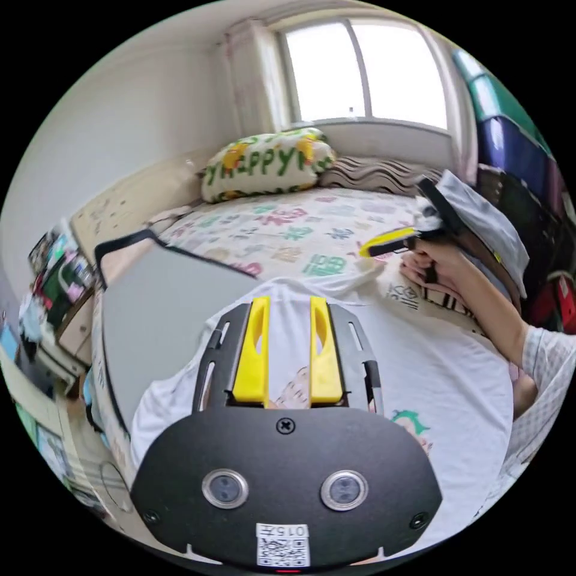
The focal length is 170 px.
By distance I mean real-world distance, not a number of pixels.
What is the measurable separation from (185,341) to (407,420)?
0.42 meters

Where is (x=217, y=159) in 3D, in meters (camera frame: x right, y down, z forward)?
(-0.611, -1.142, 1.080)

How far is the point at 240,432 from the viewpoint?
0.04 metres

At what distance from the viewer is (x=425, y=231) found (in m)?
0.23

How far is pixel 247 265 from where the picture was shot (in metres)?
0.50

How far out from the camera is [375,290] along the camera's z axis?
0.34m

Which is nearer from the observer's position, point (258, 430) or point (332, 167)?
point (258, 430)

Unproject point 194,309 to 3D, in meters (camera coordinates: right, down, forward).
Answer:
(-0.237, 0.038, 0.383)

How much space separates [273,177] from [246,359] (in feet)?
4.21

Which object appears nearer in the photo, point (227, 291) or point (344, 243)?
point (227, 291)

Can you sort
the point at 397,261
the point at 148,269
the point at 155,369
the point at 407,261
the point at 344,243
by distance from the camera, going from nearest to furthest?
the point at 155,369 < the point at 407,261 < the point at 397,261 < the point at 344,243 < the point at 148,269

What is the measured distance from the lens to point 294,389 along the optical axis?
0.22 meters

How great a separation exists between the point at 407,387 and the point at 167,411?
0.38 m

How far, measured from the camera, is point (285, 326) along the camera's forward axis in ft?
0.98

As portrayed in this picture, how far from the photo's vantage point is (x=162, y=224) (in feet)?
3.46

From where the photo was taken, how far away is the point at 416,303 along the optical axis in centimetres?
30.8

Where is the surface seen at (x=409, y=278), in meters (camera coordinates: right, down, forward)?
(0.299, -0.040, 0.361)

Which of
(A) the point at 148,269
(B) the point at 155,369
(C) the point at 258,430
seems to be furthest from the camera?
(A) the point at 148,269

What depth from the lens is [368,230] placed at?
0.55 meters

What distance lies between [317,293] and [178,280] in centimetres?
46.5

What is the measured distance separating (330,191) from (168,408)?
1289 millimetres

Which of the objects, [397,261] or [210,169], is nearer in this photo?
[397,261]

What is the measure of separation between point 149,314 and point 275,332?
0.41m
